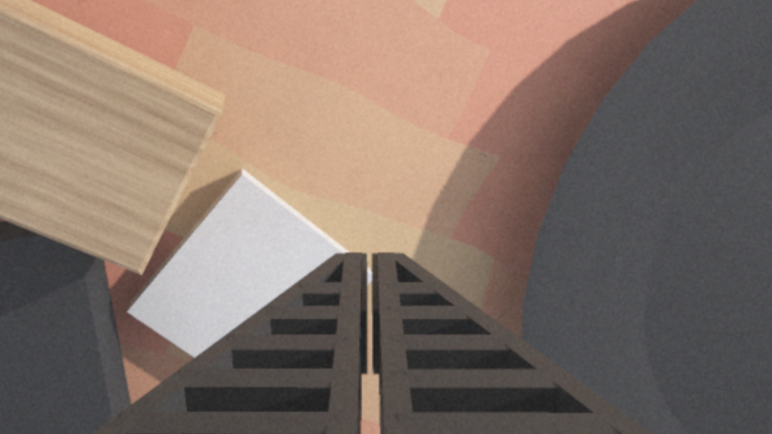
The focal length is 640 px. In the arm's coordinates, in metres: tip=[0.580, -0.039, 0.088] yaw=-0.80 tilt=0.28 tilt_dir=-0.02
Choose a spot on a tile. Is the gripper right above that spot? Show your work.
Tile: pixel (230, 266)
Going straight down, the gripper lands at: (314, 181)
Gap right in the image ~ -0.024 m
Gap up in the image ~ -0.021 m
Image right, in the arm's axes = (cos(yaw), sin(yaw)) = (cos(-0.80), sin(-0.80)) = (0.697, -0.717)
Image up, in the arm's axes = (-sin(yaw), cos(yaw)) = (0.717, 0.697)
Move = gap right * image right + gap up * image up = -0.024 * (0.697, -0.717) + (-0.021) * (0.717, 0.697) = (-0.032, 0.003) m
Goal = tip + move = (0.580, -0.039) + (-0.032, 0.003) = (0.548, -0.036) m
Distance to move = sqrt((-0.032)**2 + 0.003**2) = 0.032 m
Lined up (within 0.02 m)? 0.032 >= 0.02, so no
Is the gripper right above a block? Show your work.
Block: pixel (60, 122)
Going straight down, the gripper lands at: (314, 181)
Gap right in the image ~ -0.055 m
Gap up in the image ~ 0.023 m
Image right, in the arm's axes = (cos(yaw), sin(yaw)) = (cos(-0.80), sin(-0.80)) = (0.697, -0.717)
Image up, in the arm's axes = (-sin(yaw), cos(yaw)) = (0.717, 0.697)
Move = gap right * image right + gap up * image up = -0.055 * (0.697, -0.717) + 0.023 * (0.717, 0.697) = (-0.022, 0.055) m
Goal = tip + move = (0.580, -0.039) + (-0.022, 0.055) = (0.558, 0.016) m
Distance to move = sqrt((-0.022)**2 + 0.055**2) = 0.059 m
Lined up (within 0.02 m)? 0.059 >= 0.02, so no
